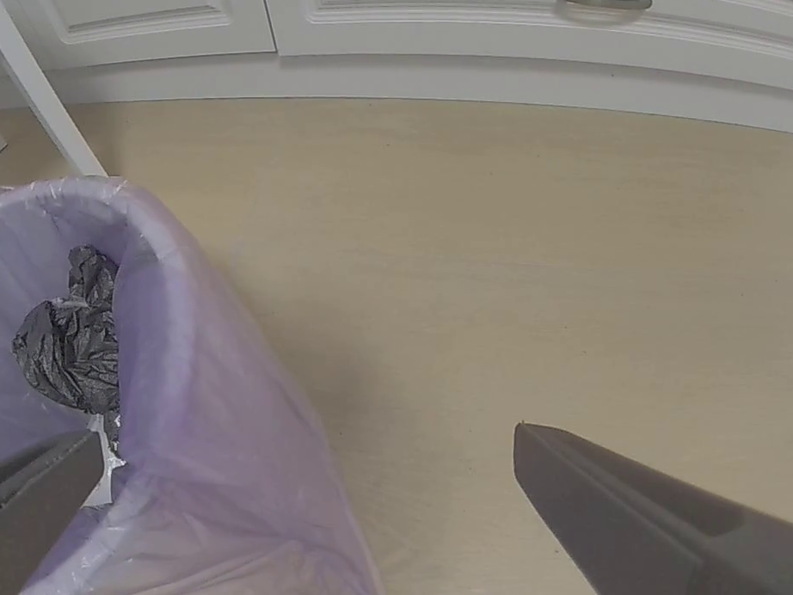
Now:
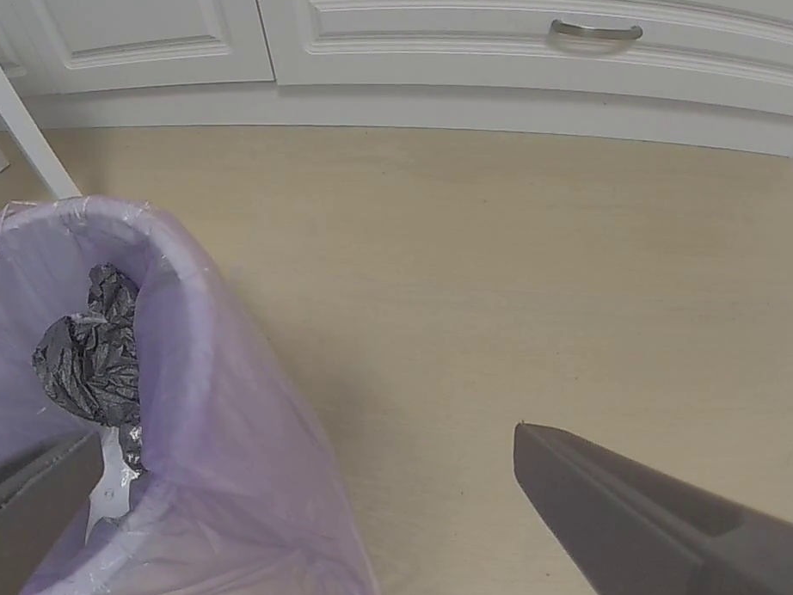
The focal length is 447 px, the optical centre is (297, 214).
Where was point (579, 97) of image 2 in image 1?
[586, 69]
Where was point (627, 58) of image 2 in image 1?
[636, 29]
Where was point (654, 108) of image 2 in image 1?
[663, 81]
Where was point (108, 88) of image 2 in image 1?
[106, 63]
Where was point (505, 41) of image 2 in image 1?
[512, 10]
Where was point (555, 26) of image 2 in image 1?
out of view
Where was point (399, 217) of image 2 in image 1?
[404, 189]
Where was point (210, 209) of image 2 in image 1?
[211, 183]
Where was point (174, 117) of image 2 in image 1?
[173, 91]
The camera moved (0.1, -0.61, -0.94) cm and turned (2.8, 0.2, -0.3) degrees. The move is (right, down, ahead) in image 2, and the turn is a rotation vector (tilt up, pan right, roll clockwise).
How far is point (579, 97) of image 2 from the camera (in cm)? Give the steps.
Match in image 1: (586, 69)
Lens distortion: too large to triangulate
Depth by eye ~ 50.9 cm
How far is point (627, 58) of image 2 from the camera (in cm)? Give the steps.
Match in image 1: (636, 29)
Lens distortion: too large to triangulate
Depth by eye ~ 44.2 cm
